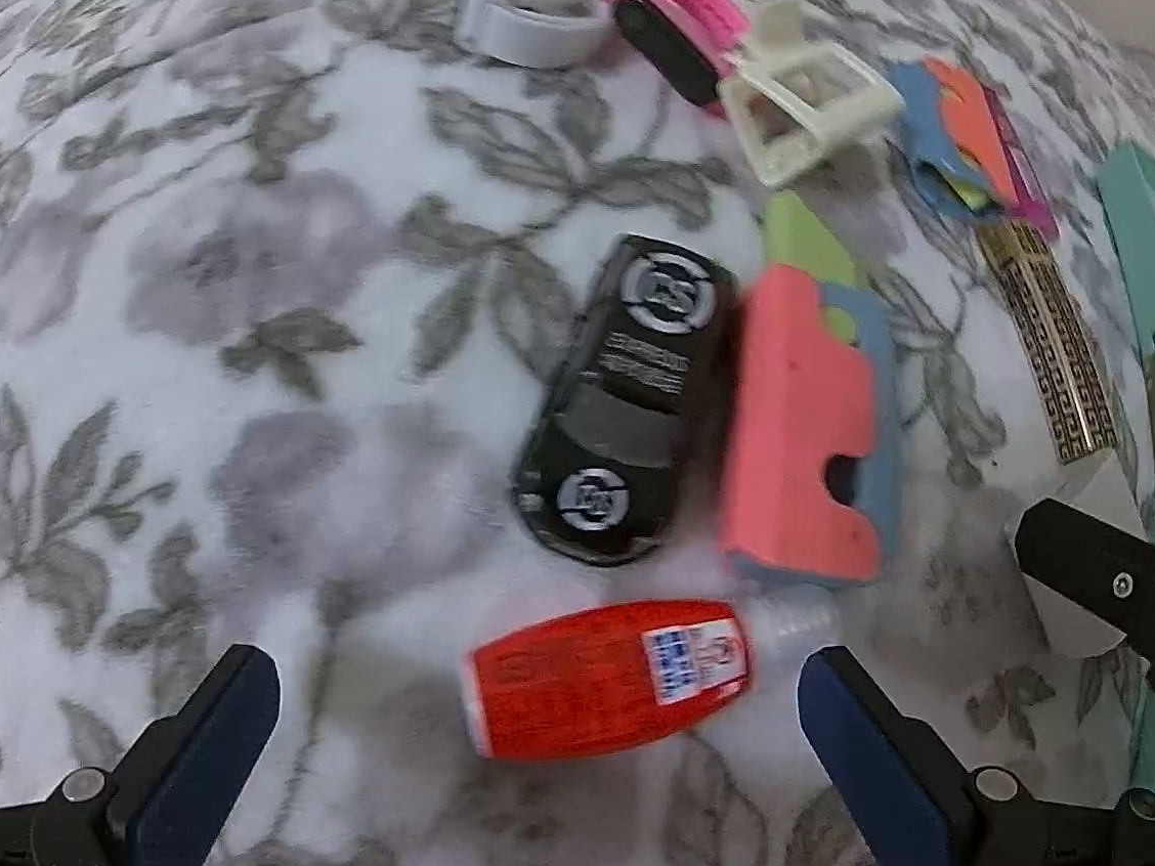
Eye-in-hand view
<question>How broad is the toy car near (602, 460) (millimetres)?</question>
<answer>29 millimetres.</answer>
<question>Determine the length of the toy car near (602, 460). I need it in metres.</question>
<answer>0.066 metres.</answer>
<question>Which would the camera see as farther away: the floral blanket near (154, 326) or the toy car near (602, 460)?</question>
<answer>The floral blanket.</answer>
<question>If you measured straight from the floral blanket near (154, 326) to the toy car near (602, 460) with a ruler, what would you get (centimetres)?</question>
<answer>12.2 centimetres.</answer>
